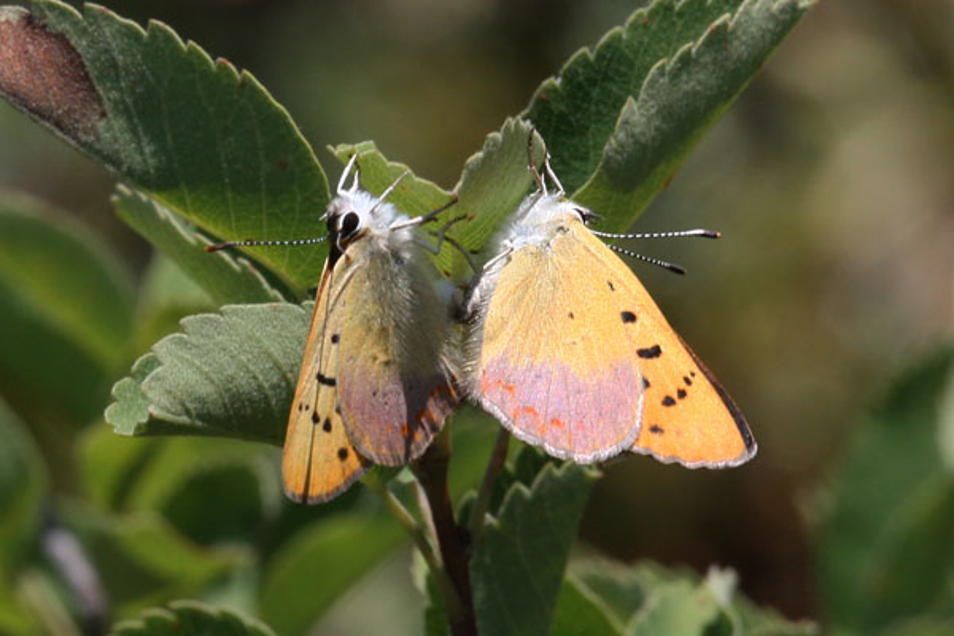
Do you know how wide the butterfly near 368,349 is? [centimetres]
approx. 1.7 centimetres
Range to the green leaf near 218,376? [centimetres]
approx. 8.6 centimetres
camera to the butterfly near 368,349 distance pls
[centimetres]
approx. 9.9 centimetres
